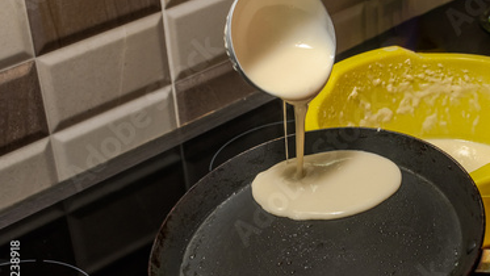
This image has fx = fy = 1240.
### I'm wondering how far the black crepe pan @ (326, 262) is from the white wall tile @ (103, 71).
0.303m

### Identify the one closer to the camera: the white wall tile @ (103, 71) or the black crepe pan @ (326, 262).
the black crepe pan

